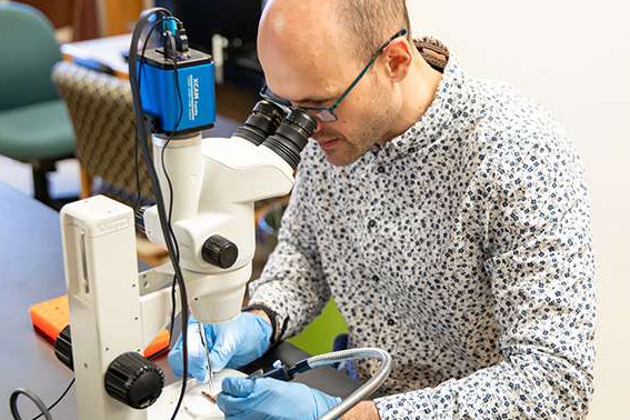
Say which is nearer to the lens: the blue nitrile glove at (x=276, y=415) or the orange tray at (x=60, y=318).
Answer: The blue nitrile glove
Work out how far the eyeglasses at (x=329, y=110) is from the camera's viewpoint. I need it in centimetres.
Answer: 141.7 cm
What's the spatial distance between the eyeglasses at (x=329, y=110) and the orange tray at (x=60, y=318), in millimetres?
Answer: 420 mm
